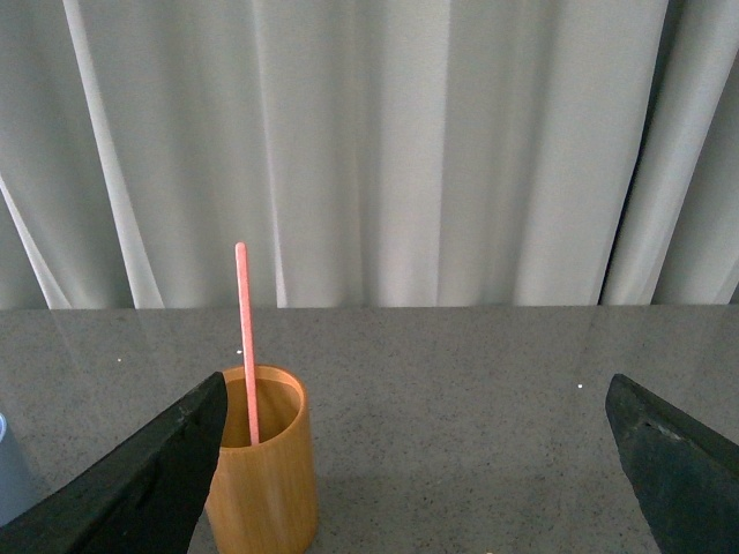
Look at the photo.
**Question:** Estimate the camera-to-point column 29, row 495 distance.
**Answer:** around 35.3 centimetres

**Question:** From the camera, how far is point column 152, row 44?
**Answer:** around 47.7 centimetres

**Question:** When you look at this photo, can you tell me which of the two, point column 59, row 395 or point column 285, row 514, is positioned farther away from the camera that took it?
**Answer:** point column 59, row 395

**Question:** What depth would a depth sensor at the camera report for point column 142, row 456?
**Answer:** around 7.2 centimetres

